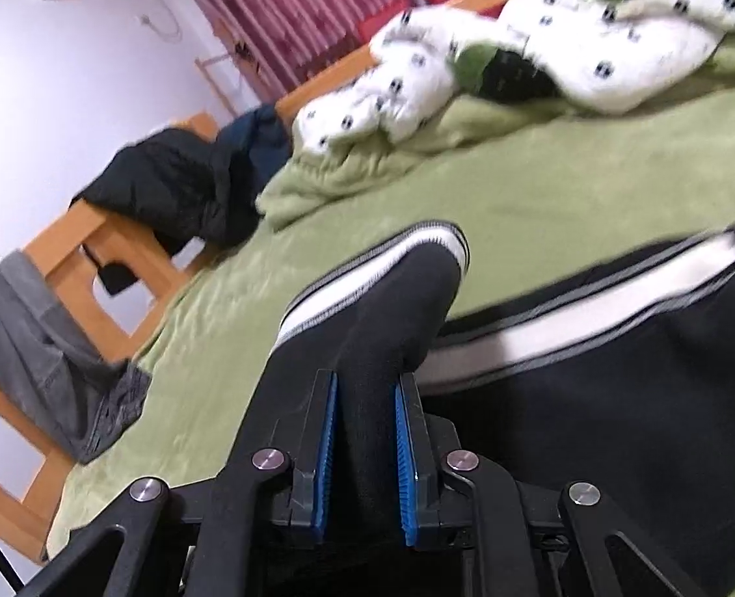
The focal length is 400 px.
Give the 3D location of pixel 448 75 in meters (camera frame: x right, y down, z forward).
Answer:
(0.147, -0.400, 0.632)

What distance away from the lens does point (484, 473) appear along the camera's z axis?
7.4 cm

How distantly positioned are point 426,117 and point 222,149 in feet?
2.077

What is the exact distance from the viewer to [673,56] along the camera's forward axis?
36.7cm

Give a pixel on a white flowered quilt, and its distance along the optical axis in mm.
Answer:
(586, 26), 464 mm

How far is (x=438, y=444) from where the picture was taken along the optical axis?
3.34 inches

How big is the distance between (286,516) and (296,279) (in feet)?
2.004

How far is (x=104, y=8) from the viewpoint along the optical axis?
1.458m

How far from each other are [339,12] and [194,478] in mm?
2394

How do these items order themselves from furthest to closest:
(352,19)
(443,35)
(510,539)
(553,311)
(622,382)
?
(352,19), (443,35), (553,311), (622,382), (510,539)

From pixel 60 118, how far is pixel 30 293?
1173mm

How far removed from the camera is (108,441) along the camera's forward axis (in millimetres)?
588

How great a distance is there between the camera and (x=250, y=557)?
0.052 metres

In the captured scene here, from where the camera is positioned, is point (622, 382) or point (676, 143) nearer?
point (622, 382)

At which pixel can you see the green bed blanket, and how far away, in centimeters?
(586, 176), 41.4 centimeters

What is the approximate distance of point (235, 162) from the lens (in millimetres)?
1032

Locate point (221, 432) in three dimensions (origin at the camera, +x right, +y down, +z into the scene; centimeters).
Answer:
(-17.5, 16.3, 44.2)

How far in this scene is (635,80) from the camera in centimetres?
41.2

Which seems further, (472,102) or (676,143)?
(472,102)
